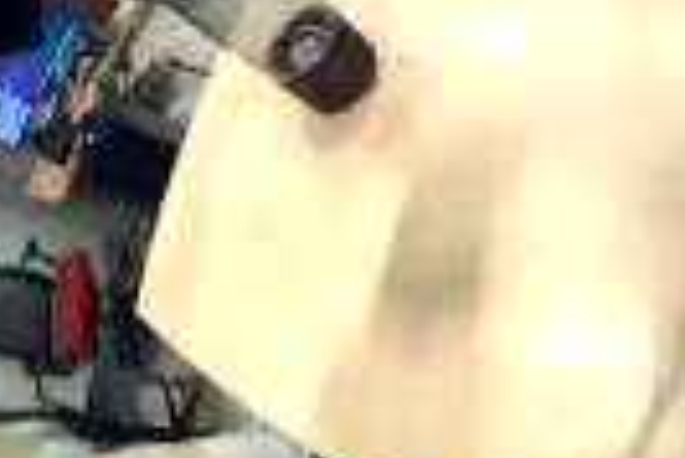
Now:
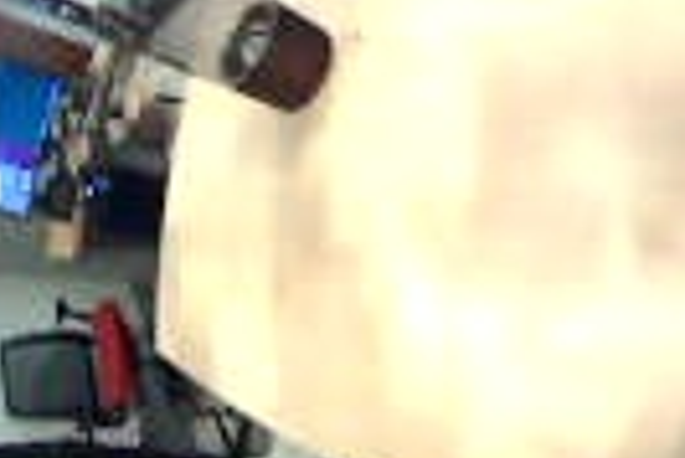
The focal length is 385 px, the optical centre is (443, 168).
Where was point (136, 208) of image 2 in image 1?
[123, 162]
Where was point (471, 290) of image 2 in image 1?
[465, 310]
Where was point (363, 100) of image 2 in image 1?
[394, 119]
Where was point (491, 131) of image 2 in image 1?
[508, 174]
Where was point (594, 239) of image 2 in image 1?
[581, 284]
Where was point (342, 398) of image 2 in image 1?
[324, 388]
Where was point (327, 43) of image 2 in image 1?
[370, 59]
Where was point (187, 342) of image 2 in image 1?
[171, 309]
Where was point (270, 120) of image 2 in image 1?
[297, 117]
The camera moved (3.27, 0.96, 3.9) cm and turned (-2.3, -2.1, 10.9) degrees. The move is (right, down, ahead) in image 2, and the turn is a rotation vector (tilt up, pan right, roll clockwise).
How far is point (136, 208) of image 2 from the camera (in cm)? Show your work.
Match in image 1: (123, 162)
Lens distortion: too large to triangulate
Estimated depth ≈ 174.6 cm
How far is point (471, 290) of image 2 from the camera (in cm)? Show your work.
Match in image 1: (465, 310)
Lens distortion: small
Corrected for the turn = (465, 310) rotated by (2.3, 2.1, -10.9) degrees = (504, 285)
Shift in x = 504 − 471 = 33 px
Pixels from centre = 504 − 443 = 61 px
Depth = (focal length × move right − pixels from centre × move ahead) ÷ shift = (385 × 3.27 − 61 × 3.9) ÷ 33 = (1258.95 − 237.9) ÷ 33 = 1021.05 ÷ 33 = 30.9 cm
